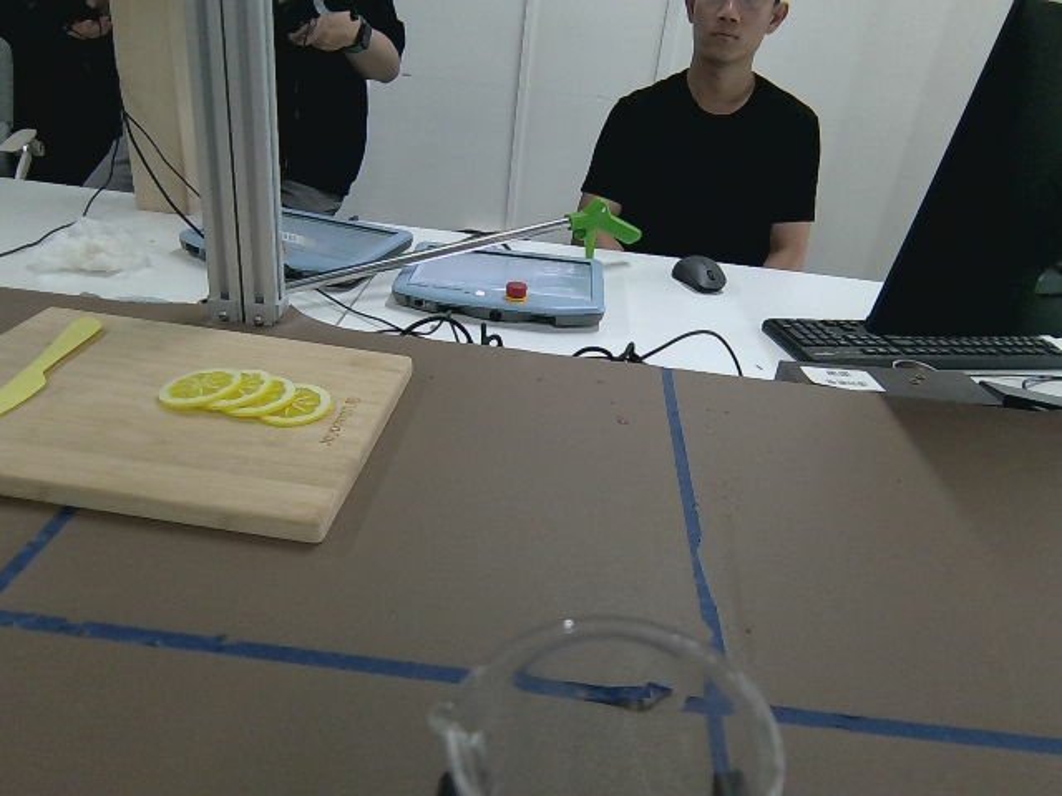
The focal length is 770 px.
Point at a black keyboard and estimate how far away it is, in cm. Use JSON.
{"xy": [808, 340], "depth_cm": 106.6}
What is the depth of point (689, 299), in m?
1.215
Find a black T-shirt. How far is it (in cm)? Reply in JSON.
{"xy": [702, 181], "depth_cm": 160.2}
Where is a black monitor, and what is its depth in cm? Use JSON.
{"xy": [979, 261], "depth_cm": 75.9}
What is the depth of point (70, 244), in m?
1.074
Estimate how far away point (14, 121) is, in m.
2.352
